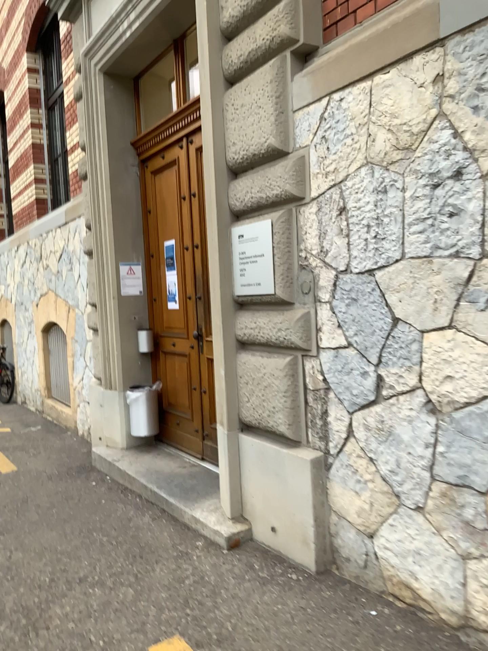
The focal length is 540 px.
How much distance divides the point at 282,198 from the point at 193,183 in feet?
5.18

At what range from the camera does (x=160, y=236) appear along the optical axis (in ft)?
16.2

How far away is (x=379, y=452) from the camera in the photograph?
247 centimetres

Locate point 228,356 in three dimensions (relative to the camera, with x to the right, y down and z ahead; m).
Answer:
(-0.09, 0.23, 3.30)

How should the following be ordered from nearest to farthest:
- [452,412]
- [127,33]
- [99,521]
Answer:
[452,412], [99,521], [127,33]

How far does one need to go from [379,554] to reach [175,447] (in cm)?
265

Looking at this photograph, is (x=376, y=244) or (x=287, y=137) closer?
(x=376, y=244)

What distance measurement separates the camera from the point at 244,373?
3.23 metres

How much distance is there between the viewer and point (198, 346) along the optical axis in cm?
433

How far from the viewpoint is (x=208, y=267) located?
10.8 ft

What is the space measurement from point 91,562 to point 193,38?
367 centimetres

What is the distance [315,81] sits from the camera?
2.64 meters

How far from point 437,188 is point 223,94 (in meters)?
1.60

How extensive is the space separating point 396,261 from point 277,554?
178 centimetres

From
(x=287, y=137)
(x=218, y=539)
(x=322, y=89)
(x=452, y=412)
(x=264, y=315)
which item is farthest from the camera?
(x=218, y=539)

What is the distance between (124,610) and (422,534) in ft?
4.81

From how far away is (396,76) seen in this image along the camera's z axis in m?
2.24

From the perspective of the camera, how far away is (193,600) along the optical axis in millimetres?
2662

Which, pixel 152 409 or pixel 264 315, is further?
pixel 152 409

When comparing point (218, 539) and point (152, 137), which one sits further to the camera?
point (152, 137)

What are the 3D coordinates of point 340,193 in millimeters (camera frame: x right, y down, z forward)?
(462, -591, 2559)

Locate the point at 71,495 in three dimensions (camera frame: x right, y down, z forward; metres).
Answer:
(-1.36, 1.41, 4.29)

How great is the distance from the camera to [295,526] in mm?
2887
